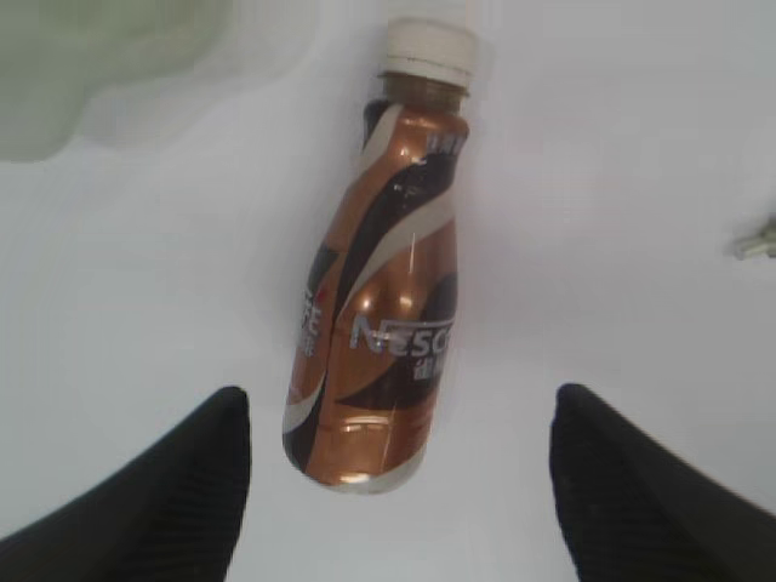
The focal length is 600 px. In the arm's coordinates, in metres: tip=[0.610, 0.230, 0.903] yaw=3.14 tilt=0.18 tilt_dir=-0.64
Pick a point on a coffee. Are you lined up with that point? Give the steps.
Coffee: at (378, 260)
Spot straight below the gripper: (433, 299)
Gap right in the picture ≈ -0.018 m
Gap up in the picture ≈ 0.014 m
Picture right, in the arm's axes = (cos(yaw), sin(yaw)) = (cos(3.14), sin(3.14)) = (-1.000, 0.002)
Picture up, in the arm's axes = (-sin(yaw), cos(yaw)) = (-0.002, -1.000)
Move = gap right * picture right + gap up * picture up = -0.018 * (-1.000, 0.002) + 0.014 * (-0.002, -1.000) = (0.018, -0.014) m
New position = tip + move = (0.610, 0.230) + (0.018, -0.014) = (0.628, 0.216) m
Distance to move = sqrt(0.018^2 + (-0.014)^2) = 0.023 m
Lined up (within 0.02 m)? 0.023 >= 0.02, so no
